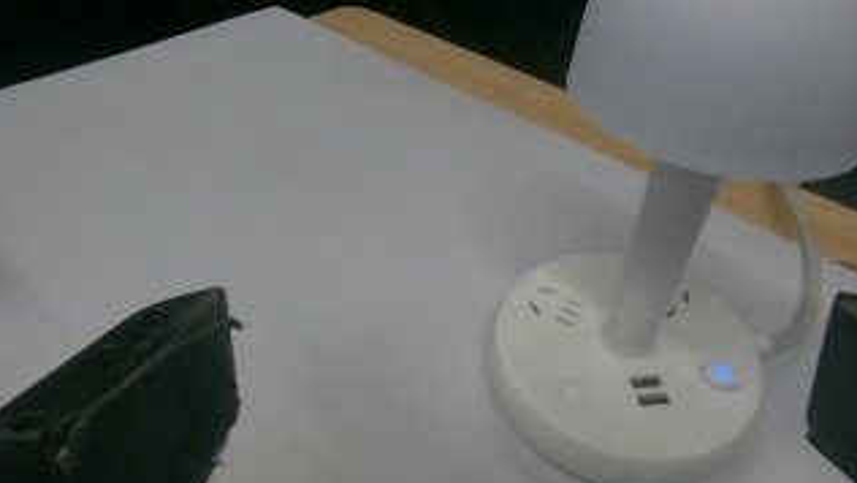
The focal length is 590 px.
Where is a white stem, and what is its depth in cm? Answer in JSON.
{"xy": [679, 191], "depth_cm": 19.2}
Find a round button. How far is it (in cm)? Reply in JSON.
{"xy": [717, 370], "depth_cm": 24.3}
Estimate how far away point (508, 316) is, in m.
0.26
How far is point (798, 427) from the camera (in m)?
0.26
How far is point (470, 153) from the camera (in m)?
0.41
